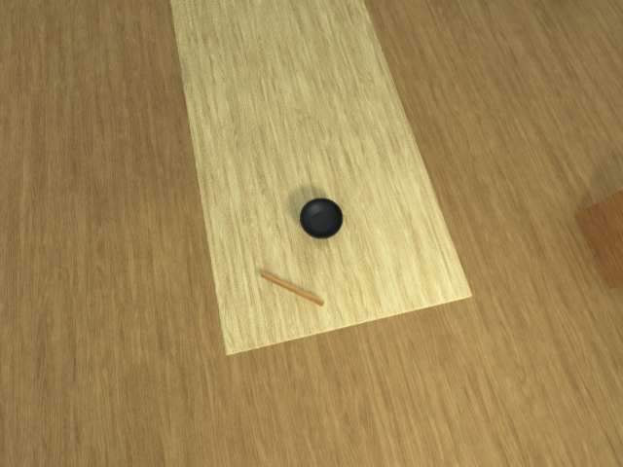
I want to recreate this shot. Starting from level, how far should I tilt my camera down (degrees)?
71 degrees
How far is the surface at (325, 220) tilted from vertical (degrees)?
89 degrees
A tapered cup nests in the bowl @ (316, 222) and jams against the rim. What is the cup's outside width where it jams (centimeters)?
10.2cm
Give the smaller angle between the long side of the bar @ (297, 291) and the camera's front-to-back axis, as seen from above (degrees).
67 degrees
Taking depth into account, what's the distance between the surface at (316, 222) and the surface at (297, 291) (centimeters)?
18.6cm
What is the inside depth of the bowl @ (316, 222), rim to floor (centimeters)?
3.0cm
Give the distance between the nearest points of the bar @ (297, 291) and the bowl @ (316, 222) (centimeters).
12.7cm
